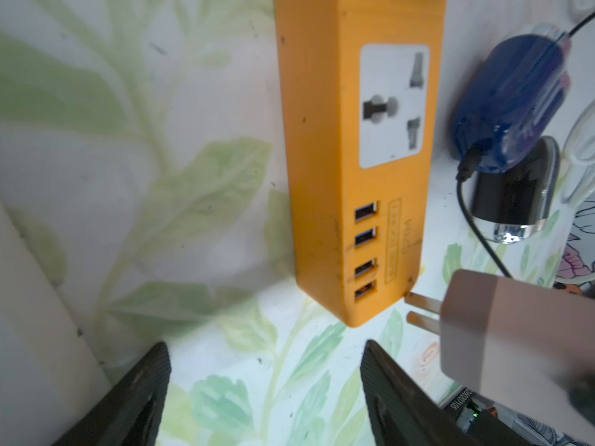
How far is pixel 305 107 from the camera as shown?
8.7 centimetres

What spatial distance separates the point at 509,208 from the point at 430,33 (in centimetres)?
16.1

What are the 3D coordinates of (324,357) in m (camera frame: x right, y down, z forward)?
(0.015, 0.074, 0.153)

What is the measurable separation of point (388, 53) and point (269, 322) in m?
0.110

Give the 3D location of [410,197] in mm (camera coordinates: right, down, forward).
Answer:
(45, -10, 107)

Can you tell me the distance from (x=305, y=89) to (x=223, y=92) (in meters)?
0.028

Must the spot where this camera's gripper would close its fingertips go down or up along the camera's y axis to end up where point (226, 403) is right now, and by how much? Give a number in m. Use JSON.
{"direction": "down", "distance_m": 0.032}

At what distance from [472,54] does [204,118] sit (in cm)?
17.1

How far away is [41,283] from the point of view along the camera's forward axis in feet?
0.206

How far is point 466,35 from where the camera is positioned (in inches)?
6.09

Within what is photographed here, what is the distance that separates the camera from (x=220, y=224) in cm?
9.3

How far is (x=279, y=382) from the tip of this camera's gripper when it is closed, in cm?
5.0

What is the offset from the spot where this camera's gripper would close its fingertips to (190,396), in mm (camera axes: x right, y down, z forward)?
(-35, 22, 9)

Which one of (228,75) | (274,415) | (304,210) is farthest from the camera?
(274,415)

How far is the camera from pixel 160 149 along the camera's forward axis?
75mm

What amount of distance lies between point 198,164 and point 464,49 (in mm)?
168

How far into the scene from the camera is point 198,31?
0.073m

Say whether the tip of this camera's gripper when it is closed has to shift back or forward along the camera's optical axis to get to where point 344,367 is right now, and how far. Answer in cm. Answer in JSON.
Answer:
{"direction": "forward", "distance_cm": 7.2}

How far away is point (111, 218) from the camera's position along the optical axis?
71 millimetres

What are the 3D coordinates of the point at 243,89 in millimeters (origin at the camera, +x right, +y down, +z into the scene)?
(-20, -44, 85)

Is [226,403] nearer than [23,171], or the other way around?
[23,171]

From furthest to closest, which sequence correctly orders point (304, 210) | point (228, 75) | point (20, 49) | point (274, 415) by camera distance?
point (274, 415) > point (304, 210) > point (228, 75) > point (20, 49)

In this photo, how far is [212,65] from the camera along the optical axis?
7.7 centimetres

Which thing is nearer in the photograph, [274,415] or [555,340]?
[555,340]

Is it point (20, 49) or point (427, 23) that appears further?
point (427, 23)

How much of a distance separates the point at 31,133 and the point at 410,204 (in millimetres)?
126

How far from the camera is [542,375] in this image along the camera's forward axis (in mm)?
91
